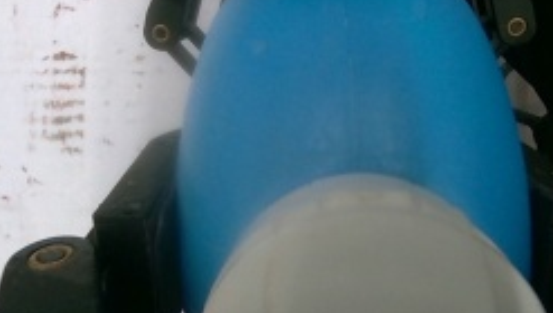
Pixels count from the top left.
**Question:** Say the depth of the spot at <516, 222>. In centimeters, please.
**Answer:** 7.2 cm

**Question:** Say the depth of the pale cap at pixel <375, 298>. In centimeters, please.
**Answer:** 5.2 cm

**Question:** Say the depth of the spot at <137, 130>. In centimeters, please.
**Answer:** 34.3 cm

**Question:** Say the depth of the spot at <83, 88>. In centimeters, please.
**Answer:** 34.2 cm

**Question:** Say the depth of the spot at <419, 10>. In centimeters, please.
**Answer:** 6.3 cm

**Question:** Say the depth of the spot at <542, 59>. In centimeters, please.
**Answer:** 42.6 cm

